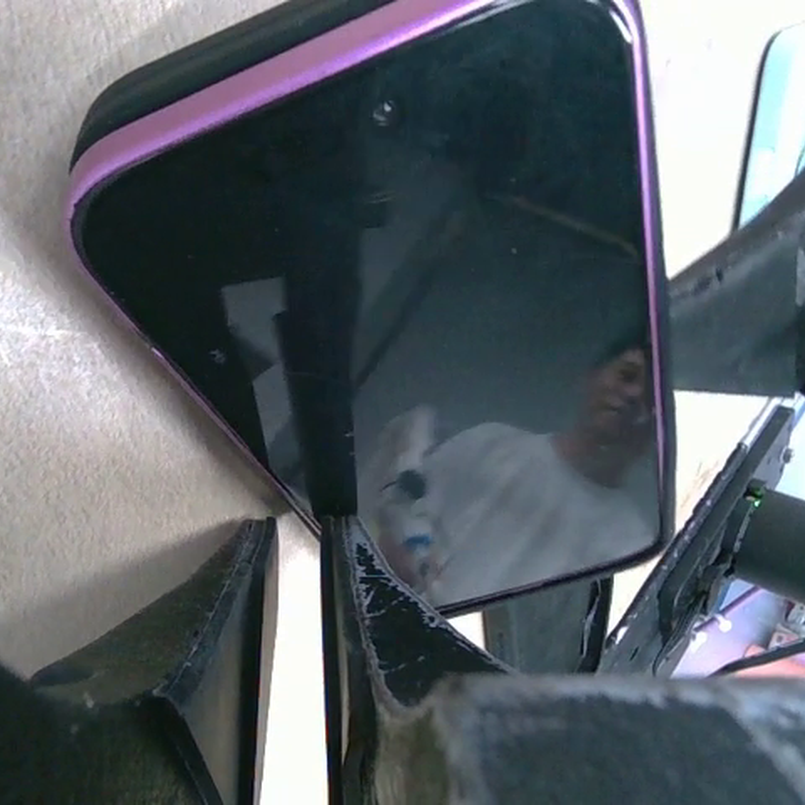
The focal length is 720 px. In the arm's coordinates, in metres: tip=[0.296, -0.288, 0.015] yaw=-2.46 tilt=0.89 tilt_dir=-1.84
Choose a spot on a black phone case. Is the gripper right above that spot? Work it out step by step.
Black phone case: pixel (163, 83)
Going straight down, the gripper lands at: (301, 531)
Gap right in the image: about -0.031 m
Gap up in the image: about 0.082 m
Image right, in the arm's axes = (cos(yaw), sin(yaw)) = (cos(-2.46), sin(-2.46)) = (-0.777, -0.630)
Image up, in the arm's axes = (-sin(yaw), cos(yaw)) = (0.630, -0.777)
Move = gap right * image right + gap up * image up = -0.031 * (-0.777, -0.630) + 0.082 * (0.630, -0.777) = (0.076, -0.044) m
New position = tip + move = (0.296, -0.288) + (0.076, -0.044) = (0.372, -0.332) m
Length of the move = sqrt(0.076^2 + (-0.044)^2) = 0.088 m
Lined up (within 0.02 m)? 0.088 >= 0.02, so no
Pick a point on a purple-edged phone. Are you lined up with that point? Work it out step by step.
Purple-edged phone: pixel (366, 208)
Going straight down, the gripper lands at: (301, 531)
Gap right in the image: about -0.013 m, ignoring height (the point only appears right of the landing spot because of the viewpoint)
Gap up in the image: about 0.067 m
Image right, in the arm's axes = (cos(yaw), sin(yaw)) = (cos(-2.46), sin(-2.46)) = (-0.777, -0.630)
Image up, in the arm's axes = (-sin(yaw), cos(yaw)) = (0.630, -0.777)
Move = gap right * image right + gap up * image up = -0.013 * (-0.777, -0.630) + 0.067 * (0.630, -0.777) = (0.052, -0.044) m
New position = tip + move = (0.296, -0.288) + (0.052, -0.044) = (0.348, -0.332) m
Length of the move = sqrt(0.052^2 + (-0.044)^2) = 0.068 m
Lined up (within 0.02 m)? 0.068 >= 0.02, so no
